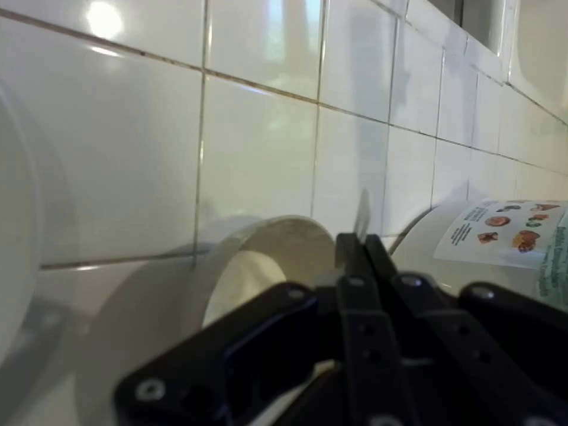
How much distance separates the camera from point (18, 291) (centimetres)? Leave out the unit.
17.9
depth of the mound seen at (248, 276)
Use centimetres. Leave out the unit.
28.2
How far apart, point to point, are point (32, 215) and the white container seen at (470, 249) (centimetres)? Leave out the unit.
36.0
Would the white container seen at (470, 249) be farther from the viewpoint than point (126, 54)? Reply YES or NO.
YES
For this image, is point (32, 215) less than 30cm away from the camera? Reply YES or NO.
YES
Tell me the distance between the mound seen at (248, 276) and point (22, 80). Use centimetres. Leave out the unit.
16.4
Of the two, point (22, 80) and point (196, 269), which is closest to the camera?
point (22, 80)
